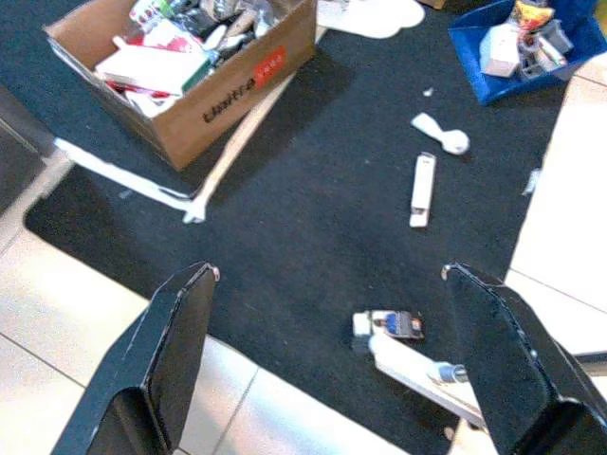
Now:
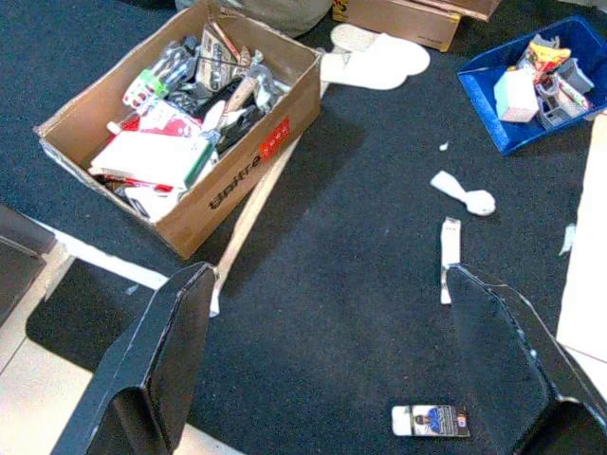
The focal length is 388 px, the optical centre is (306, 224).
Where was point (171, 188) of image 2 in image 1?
[168, 94]
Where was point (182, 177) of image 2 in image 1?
[179, 85]
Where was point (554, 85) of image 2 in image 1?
[535, 44]
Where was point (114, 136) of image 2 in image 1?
[118, 49]
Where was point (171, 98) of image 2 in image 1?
[175, 19]
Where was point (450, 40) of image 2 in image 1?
out of view
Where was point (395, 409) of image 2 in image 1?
[357, 312]
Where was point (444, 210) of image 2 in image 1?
[421, 148]
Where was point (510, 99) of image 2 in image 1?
[493, 52]
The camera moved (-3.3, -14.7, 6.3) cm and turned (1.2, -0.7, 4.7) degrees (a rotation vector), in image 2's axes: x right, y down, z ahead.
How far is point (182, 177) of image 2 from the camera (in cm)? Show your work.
Same point in image 1: (179, 85)
Lens distortion: small
Without the rotation = (179, 85) rotated by (-1.2, 0.7, -4.7) degrees = (175, 105)
Parallax in y = 105 - 177 = -72 px
Pixels from centre = 105 - 224 = -119 px
Depth = (focal length * move down - pixels from centre * move ahead) / parallax = (388 * (-14.7) - (-119) * 6.3) / (-72) = (-5703.6 - (-749.7)) / (-72) = -4953.9 / (-72) = 68.8 cm
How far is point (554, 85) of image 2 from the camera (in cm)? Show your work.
Same point in image 1: (535, 44)
Lens distortion: small
Without the rotation = (535, 44) rotated by (-1.2, 0.7, -4.7) degrees = (524, 34)
Parallax in y = 34 - 85 = -51 px
Pixels from centre = 34 - 224 = -190 px
Depth = (focal length * move down - pixels from centre * move ahead) / parallax = (388 * (-14.7) - (-190) * 6.3) / (-51) = (-5703.6 - (-1197)) / (-51) = -4506.6 / (-51) = 88.4 cm
